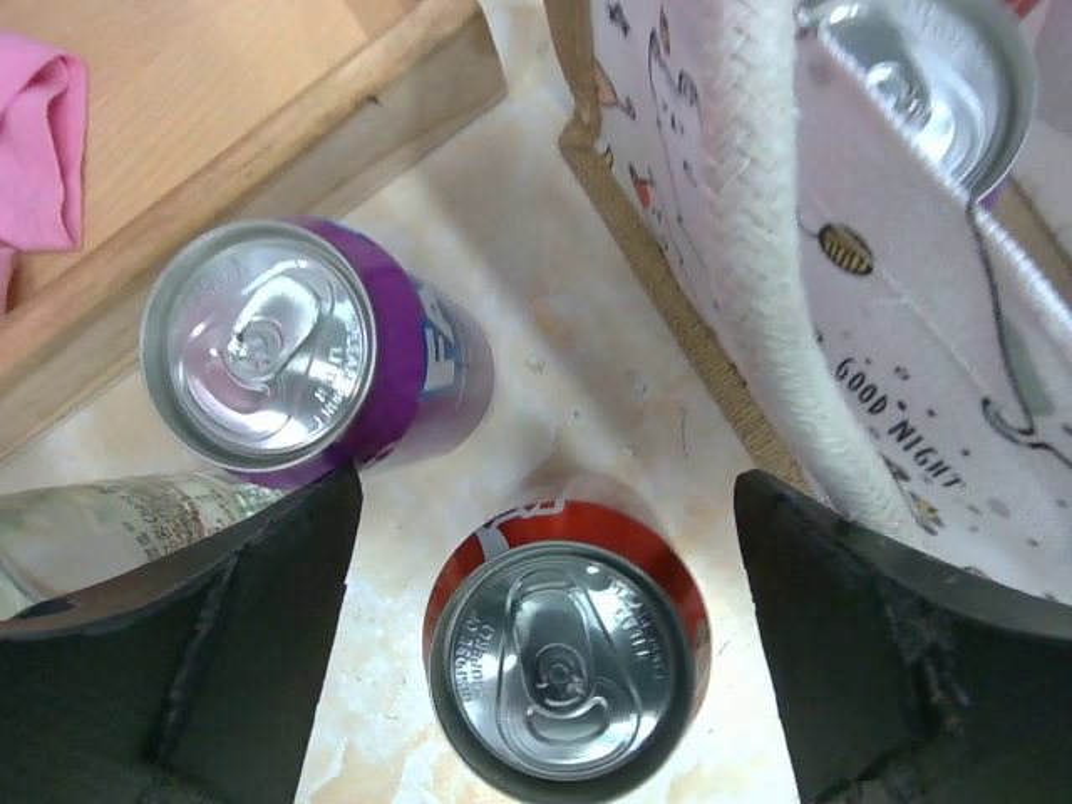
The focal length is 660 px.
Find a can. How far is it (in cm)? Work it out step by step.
Pixel: (298, 359)
Opposite edges: (285, 220), (339, 465)
Span in pixels = √((339 − 285)² + (465 − 220)²) = 251 px
True span ≈ 5.4 cm
Depth = focal length × true span / span in pixels = 660 × 5.4 / 251 = 14.2 cm
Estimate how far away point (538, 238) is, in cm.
25.0
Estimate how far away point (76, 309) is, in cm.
21.2
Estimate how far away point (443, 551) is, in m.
0.250
